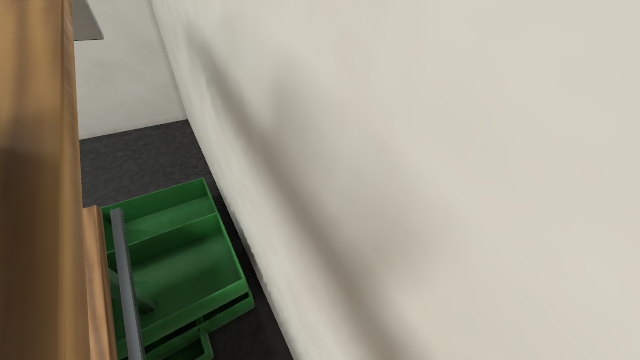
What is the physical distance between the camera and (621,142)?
4.29 inches

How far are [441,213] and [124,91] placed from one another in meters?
2.944

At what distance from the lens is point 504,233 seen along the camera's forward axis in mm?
166

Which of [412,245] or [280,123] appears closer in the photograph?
[412,245]

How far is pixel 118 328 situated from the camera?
4.117 feet

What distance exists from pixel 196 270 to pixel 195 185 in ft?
2.484

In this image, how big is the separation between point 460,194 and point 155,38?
2.754 m

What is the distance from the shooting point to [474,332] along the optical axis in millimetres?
216

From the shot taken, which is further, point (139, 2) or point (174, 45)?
point (139, 2)

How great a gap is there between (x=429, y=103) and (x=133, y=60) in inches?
109.70

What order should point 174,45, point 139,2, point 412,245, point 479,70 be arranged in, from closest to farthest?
point 479,70 → point 412,245 → point 174,45 → point 139,2

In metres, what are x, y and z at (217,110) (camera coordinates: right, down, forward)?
(-0.406, -0.276, 0.961)

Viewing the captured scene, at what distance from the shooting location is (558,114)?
0.124 metres

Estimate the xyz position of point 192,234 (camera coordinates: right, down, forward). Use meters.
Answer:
(-0.817, 0.349, 1.553)

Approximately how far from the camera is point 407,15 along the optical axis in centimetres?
17.5

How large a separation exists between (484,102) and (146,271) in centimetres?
182.4

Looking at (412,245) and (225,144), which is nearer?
(412,245)

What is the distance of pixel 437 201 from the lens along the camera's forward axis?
20.5 centimetres

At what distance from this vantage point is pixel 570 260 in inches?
5.48

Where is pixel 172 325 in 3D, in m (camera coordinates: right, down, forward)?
(-0.746, 0.736, 1.226)

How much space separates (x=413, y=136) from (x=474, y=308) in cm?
15.6

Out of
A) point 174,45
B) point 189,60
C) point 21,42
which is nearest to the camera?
point 21,42

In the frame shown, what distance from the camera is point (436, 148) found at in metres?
0.189
